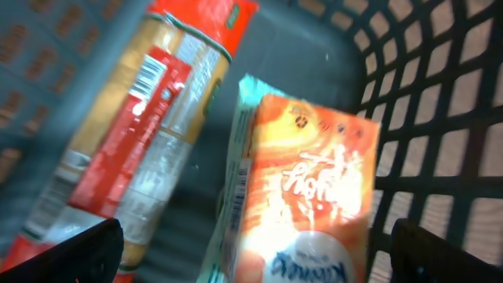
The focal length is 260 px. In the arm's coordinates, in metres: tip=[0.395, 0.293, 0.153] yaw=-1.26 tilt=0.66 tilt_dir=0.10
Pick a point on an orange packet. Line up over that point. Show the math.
Orange packet: at (310, 189)
Going straight down, the gripper lands at: (249, 232)
Gap right in the picture ≈ 0.022 m
Gap up in the picture ≈ 0.016 m
Picture right, in the arm's axes = (cos(yaw), sin(yaw)) = (cos(-1.26), sin(-1.26)) = (0.306, -0.952)
Picture up, in the arm's axes = (-sin(yaw), cos(yaw)) = (0.952, 0.306)
Move = gap right × picture right + gap up × picture up = 0.022 × (0.306, -0.952) + 0.016 × (0.952, 0.306) = (0.022, -0.016) m
Target = tip + move = (0.395, 0.293) + (0.022, -0.016) = (0.417, 0.277) m
Distance to move = √(0.022² + (-0.016)²) = 0.027 m
Lined up already (within 0.02 m)? 0.027 ≥ 0.02, so no
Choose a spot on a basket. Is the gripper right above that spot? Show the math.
Basket: at (440, 118)
Going straight down, the gripper lands at: (249, 232)
Gap right in the picture ≈ 0.117 m
Gap up in the picture ≈ 0.057 m
Picture right, in the arm's axes = (cos(yaw), sin(yaw)) = (cos(-1.26), sin(-1.26)) = (0.306, -0.952)
Picture up, in the arm's axes = (-sin(yaw), cos(yaw)) = (0.952, 0.306)
Move = gap right × picture right + gap up × picture up = 0.117 × (0.306, -0.952) + 0.057 × (0.952, 0.306) = (0.090, -0.094) m
Target = tip + move = (0.395, 0.293) + (0.090, -0.094) = (0.485, 0.199) m
Distance to move = √(0.090² + (-0.094)²) = 0.130 m
Lined up (within 0.02 m)? 0.130 ≥ 0.02, so no
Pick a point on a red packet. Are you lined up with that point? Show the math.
Red packet: at (149, 118)
Going straight down, the gripper lands at: (249, 232)
Gap right in the picture ≈ -0.060 m
Gap up in the picture ≈ 0.066 m
Picture right, in the arm's axes = (cos(yaw), sin(yaw)) = (cos(-1.26), sin(-1.26)) = (0.306, -0.952)
Picture up, in the arm's axes = (-sin(yaw), cos(yaw)) = (0.952, 0.306)
Move = gap right × picture right + gap up × picture up = -0.060 × (0.306, -0.952) + 0.066 × (0.952, 0.306) = (0.044, 0.077) m
Target = tip + move = (0.395, 0.293) + (0.044, 0.077) = (0.439, 0.370) m
Distance to move = √(0.044² + 0.077²) = 0.089 m
Lined up (within 0.02 m)? 0.089 ≥ 0.02, so no
